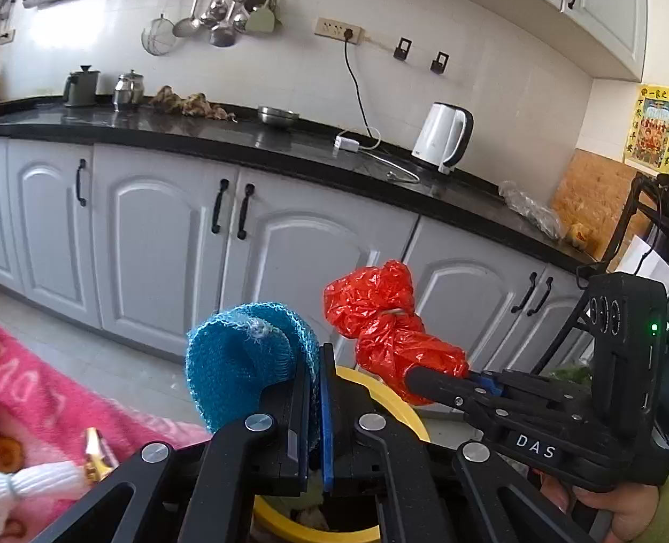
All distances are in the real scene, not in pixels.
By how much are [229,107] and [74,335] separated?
3.269 ft

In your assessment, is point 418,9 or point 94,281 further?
point 418,9

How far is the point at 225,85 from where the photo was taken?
1022mm

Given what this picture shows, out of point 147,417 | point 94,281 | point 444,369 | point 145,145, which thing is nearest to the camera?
point 444,369

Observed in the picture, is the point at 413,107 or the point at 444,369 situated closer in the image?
the point at 444,369

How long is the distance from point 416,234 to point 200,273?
516mm

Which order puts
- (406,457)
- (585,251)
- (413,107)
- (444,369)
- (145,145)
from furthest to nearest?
(413,107)
(585,251)
(145,145)
(444,369)
(406,457)

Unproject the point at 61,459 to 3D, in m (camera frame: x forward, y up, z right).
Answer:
(0.179, -0.167, -0.239)

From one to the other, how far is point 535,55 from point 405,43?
23.19 inches

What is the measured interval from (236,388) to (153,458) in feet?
0.150

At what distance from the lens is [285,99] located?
1057mm

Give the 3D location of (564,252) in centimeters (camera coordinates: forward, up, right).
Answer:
(70.3, 5.3, 59.9)

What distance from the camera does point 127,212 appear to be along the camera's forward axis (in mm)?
679

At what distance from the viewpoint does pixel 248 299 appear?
79.2 cm

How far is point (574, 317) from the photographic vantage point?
74.4 cm

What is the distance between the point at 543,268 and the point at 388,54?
86.8 cm

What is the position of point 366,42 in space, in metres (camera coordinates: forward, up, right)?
(0.963, 0.814, 0.127)

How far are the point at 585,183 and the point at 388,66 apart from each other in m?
0.895

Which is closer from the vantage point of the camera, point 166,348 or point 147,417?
point 147,417

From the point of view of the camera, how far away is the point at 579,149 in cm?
106.4

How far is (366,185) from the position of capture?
641 millimetres

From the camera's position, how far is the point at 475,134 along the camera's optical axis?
1113 mm

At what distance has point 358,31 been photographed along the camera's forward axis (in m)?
0.944
